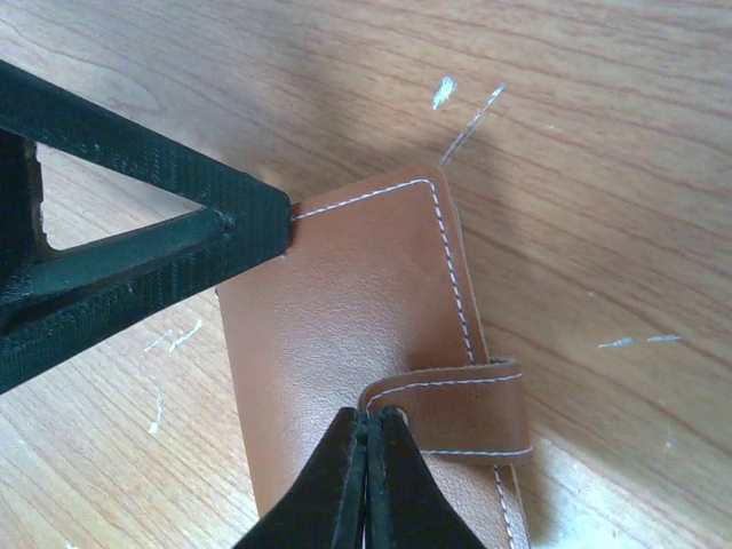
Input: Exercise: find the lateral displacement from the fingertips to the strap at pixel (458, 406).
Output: right by 18 mm
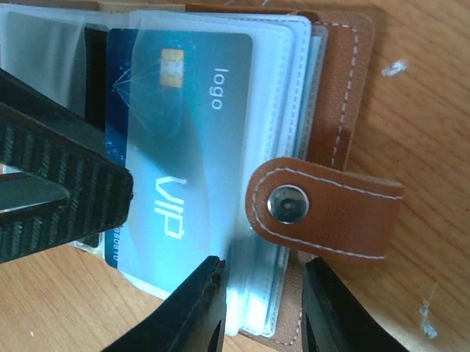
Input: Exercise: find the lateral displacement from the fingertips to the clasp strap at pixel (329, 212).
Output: right by 14 mm
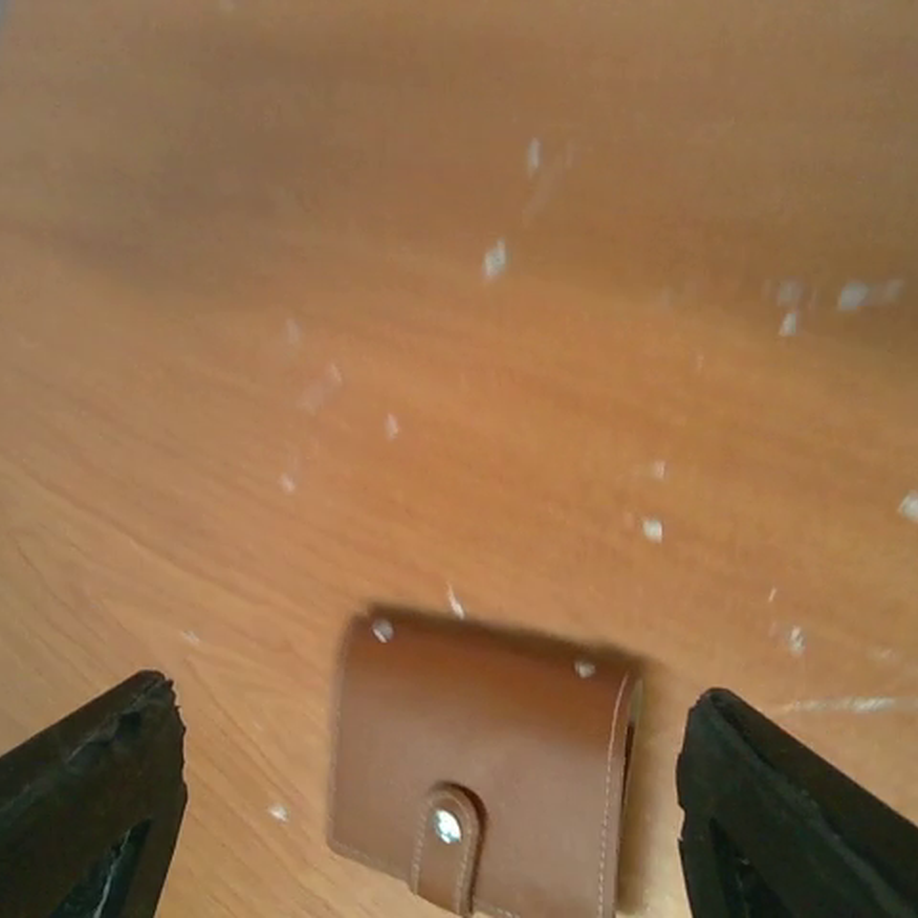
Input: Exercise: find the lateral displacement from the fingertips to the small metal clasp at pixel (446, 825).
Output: right by 3 mm
